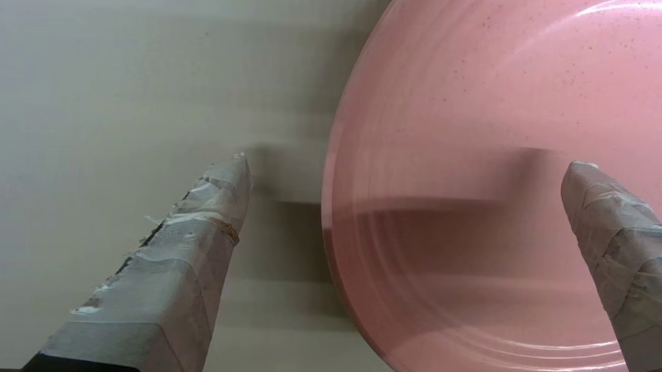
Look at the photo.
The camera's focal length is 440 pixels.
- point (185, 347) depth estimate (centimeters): 9
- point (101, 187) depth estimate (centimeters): 17
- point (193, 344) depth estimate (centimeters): 9
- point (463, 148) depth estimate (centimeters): 15
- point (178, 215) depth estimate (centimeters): 11
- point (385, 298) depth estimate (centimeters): 16
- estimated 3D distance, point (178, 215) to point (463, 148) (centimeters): 9
